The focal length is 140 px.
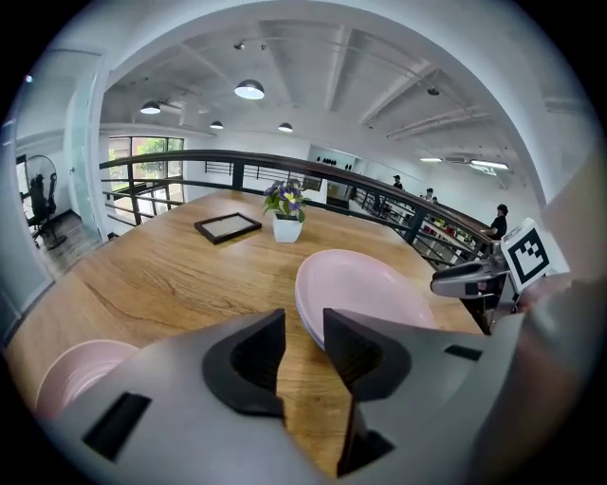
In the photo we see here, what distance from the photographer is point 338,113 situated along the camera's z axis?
13.221ft

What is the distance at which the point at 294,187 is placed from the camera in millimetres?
312

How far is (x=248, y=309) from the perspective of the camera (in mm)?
187

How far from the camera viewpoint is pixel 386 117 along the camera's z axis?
3.419m

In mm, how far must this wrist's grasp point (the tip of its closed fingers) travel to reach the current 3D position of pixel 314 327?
63

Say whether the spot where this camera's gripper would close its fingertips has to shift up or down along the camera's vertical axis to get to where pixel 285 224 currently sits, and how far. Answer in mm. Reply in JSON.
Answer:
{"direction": "up", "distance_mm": 93}

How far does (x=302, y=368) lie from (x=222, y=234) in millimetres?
309

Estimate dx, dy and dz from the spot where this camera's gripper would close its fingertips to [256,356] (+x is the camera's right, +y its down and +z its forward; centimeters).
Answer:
(-3.3, 0.9, -4.8)

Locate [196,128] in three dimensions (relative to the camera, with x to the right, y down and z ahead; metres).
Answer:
(-3.847, -4.054, 3.566)

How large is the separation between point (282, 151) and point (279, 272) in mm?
6270

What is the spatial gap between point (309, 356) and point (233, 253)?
23.8 centimetres

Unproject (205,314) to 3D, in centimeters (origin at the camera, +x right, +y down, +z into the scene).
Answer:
(-13.4, 10.1, 15.8)

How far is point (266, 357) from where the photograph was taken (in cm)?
7.0

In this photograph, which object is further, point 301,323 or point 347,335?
point 301,323

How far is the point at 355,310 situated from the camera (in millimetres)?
219

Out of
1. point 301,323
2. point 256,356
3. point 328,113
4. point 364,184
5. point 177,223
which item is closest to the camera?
point 256,356

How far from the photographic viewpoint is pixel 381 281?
11.24 inches

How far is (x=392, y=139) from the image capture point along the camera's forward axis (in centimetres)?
437.2

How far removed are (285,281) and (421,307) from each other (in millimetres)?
264

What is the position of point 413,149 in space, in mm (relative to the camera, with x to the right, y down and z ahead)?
(4457, -3772, 4383)

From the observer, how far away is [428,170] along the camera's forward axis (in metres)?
4.734

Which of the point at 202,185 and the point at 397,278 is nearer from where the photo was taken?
the point at 397,278

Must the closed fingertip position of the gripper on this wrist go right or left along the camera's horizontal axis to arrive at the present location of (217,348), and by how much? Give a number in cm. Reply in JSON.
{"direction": "left", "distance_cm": 4.5}

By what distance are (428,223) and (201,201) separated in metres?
2.996

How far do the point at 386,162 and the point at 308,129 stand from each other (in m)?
3.425

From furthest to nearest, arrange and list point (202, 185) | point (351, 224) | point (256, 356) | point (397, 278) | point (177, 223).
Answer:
point (202, 185) > point (351, 224) > point (177, 223) > point (397, 278) > point (256, 356)
